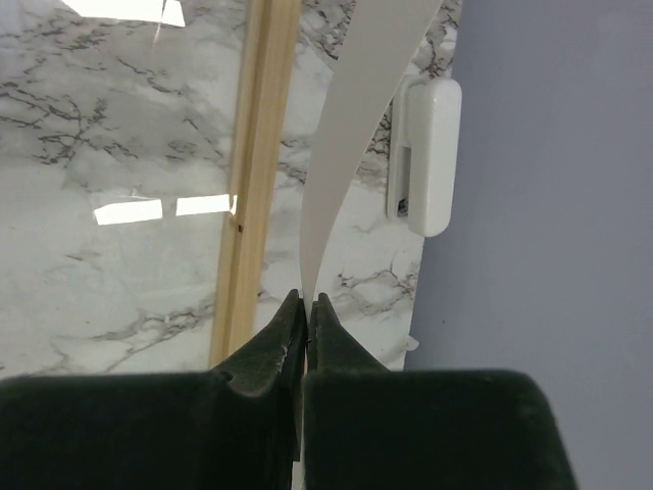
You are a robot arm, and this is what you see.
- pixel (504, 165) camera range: 30 cm
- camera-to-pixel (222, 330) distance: 26 cm
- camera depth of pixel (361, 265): 32 cm
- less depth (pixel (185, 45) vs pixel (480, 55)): Pixel (185, 45)
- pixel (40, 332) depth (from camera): 20 cm
